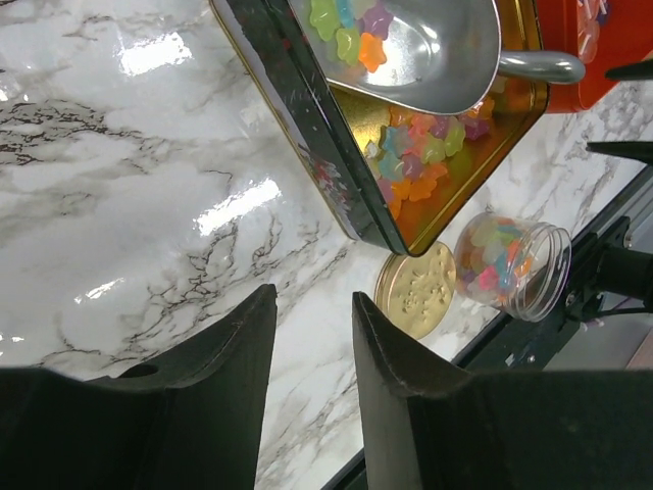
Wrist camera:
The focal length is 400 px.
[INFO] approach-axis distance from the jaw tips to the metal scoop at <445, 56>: 176 mm
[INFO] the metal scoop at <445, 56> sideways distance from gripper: Right 81 mm
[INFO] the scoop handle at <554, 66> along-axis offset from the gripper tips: 174 mm
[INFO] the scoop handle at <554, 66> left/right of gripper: Right
